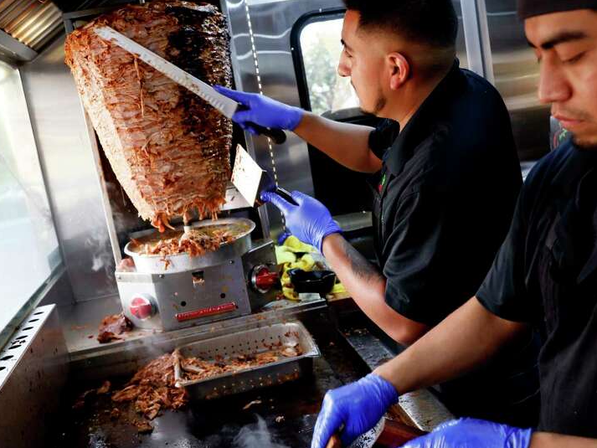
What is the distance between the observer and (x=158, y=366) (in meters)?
2.68

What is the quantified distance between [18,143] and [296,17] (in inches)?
75.5

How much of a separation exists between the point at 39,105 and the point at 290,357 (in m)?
2.38

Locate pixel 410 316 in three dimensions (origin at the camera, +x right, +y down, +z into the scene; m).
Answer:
(0.38, 0.31, 2.00)

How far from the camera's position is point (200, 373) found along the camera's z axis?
7.82 feet

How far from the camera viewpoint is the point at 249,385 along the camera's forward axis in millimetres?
2307

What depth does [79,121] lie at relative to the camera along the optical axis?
368cm

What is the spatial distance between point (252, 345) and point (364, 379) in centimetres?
99

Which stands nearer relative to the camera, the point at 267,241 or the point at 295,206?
the point at 295,206

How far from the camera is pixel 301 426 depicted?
212 centimetres

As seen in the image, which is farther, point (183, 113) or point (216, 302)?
point (216, 302)

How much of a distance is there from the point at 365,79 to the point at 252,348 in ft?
4.15

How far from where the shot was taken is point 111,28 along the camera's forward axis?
2.28 m

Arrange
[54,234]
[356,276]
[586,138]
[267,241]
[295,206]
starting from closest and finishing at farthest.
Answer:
[586,138] → [356,276] → [295,206] → [267,241] → [54,234]

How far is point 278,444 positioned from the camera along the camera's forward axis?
2.02 metres

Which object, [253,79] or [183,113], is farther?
[253,79]

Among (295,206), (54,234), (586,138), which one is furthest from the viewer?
(54,234)

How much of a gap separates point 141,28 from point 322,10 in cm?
190

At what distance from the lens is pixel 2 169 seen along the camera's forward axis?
3.15 metres

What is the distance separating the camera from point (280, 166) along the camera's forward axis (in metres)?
3.99

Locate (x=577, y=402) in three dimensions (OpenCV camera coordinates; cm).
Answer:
(63, 40, 134)

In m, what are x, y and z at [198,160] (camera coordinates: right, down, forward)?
(-0.42, -0.26, 2.45)

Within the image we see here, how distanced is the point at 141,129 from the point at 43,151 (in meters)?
1.69
